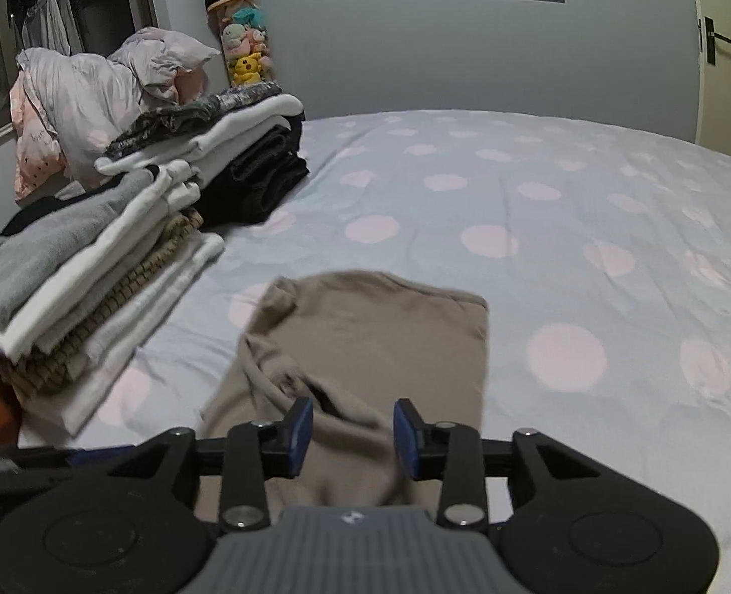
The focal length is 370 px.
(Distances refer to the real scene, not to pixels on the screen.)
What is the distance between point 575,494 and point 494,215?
0.467 meters

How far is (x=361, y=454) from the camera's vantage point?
0.594ft

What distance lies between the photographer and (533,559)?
4.2cm

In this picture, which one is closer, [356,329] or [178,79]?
[356,329]

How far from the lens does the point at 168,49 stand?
1.254 metres

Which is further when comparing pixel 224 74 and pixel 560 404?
pixel 224 74

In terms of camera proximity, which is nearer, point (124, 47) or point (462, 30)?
point (124, 47)

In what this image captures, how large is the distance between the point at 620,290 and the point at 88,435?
555 millimetres

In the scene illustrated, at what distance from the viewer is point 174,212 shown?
42.1 cm

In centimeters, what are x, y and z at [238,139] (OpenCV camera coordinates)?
(-19.3, -24.4, 52.1)

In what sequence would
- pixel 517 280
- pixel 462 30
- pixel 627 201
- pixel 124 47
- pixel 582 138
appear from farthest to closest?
pixel 462 30 > pixel 124 47 > pixel 582 138 > pixel 627 201 > pixel 517 280

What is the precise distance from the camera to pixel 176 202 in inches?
16.30

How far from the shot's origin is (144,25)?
54.69 inches

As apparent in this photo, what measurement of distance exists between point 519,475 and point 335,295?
276 mm

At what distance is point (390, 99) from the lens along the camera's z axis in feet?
6.067

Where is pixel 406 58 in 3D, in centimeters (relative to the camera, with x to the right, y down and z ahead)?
(21.9, -125.2, 168.7)

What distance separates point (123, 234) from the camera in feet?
1.095

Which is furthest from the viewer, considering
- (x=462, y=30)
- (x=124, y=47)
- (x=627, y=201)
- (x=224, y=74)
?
(x=224, y=74)

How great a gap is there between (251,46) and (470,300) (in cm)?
211.1

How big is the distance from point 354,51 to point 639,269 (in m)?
1.932

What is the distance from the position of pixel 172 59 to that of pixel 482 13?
1481 millimetres

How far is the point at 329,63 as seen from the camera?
181.2 centimetres

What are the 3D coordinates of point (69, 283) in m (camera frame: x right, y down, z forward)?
(-0.272, -0.017, 0.269)
